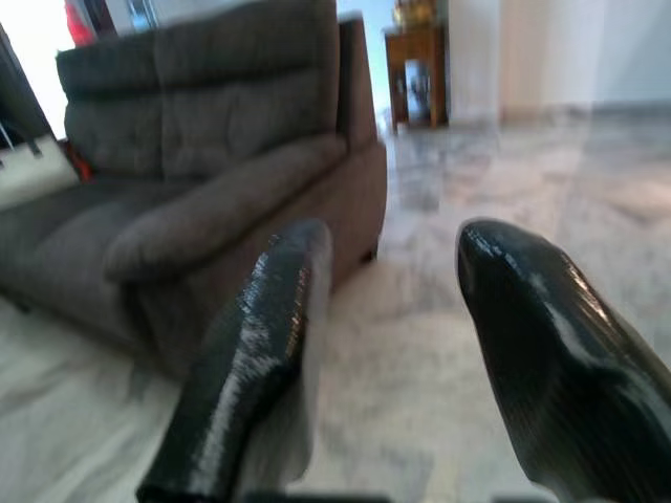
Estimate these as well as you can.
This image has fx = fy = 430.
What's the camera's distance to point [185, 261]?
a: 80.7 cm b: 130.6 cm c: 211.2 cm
a
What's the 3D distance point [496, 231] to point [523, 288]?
2.0 cm
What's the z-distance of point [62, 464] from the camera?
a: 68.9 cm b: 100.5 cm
b
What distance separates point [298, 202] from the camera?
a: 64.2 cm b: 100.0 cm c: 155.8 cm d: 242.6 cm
b
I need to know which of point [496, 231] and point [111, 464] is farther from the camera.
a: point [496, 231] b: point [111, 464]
b
